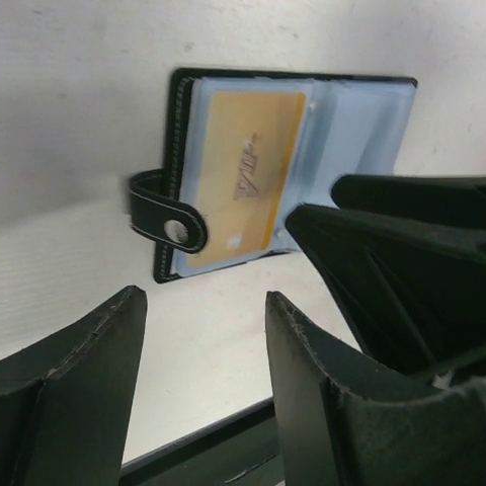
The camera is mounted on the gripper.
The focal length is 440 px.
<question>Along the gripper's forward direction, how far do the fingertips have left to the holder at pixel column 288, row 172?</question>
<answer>That'd be 9.1cm.</answer>
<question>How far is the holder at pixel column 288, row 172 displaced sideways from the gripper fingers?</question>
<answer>About 4.0cm to the right.</answer>
